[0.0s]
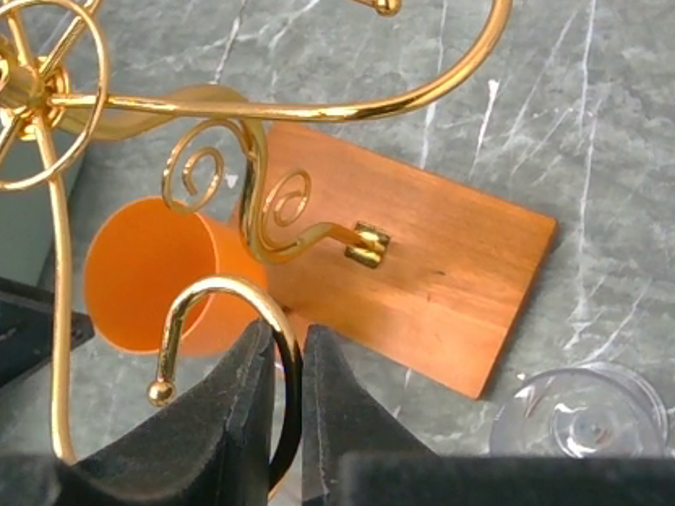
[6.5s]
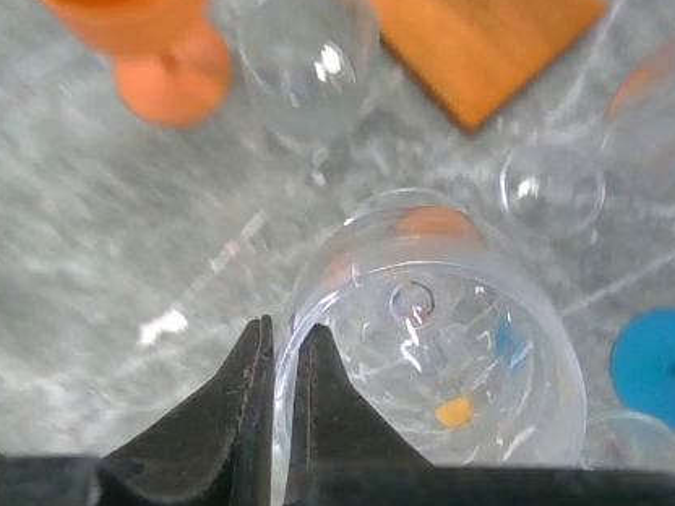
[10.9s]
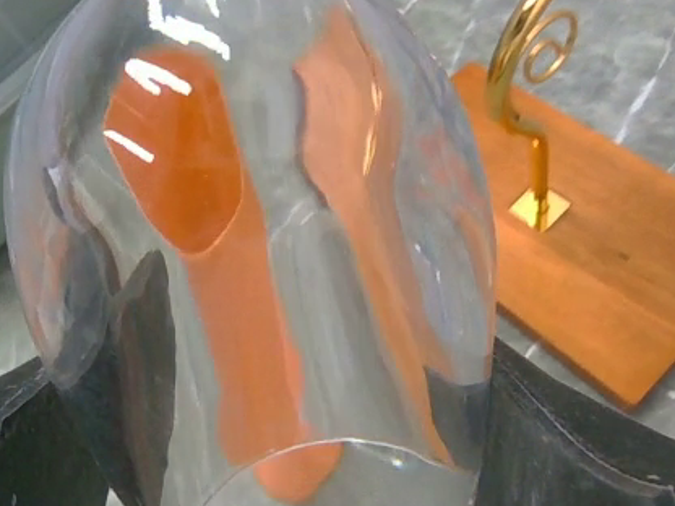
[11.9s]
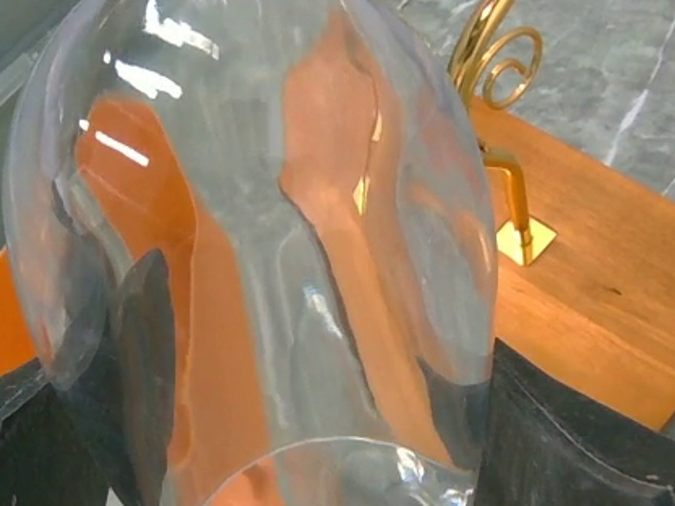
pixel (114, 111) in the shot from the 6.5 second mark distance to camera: 443 mm.
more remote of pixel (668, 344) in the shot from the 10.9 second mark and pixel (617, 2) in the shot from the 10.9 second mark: Pixel (617, 2) in the shot from the 10.9 second mark.
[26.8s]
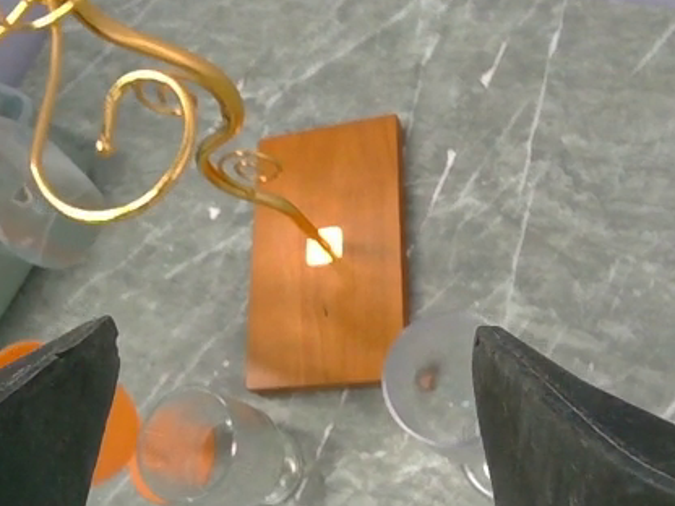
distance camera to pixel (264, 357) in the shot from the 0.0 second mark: 120 mm.
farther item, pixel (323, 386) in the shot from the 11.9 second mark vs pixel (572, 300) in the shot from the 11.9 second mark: Pixel (572, 300) in the shot from the 11.9 second mark.
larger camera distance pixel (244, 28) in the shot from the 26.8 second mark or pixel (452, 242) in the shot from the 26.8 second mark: Pixel (244, 28) in the shot from the 26.8 second mark.
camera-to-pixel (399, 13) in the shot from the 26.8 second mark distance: 620 mm.
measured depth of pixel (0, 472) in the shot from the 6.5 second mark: 33 mm.
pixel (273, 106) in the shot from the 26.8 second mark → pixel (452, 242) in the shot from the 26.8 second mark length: 217 mm.
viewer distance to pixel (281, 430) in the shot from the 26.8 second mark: 505 mm.
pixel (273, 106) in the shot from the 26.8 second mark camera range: 630 mm.
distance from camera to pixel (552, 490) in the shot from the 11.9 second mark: 88 mm.
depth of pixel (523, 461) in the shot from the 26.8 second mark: 111 mm.
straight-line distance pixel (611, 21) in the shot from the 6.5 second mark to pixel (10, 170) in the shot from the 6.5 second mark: 400 mm.
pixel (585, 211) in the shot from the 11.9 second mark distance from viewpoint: 366 mm.
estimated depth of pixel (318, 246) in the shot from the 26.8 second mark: 534 mm.
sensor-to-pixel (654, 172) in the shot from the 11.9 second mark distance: 388 mm.
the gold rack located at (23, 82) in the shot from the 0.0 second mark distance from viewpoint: 183 mm.
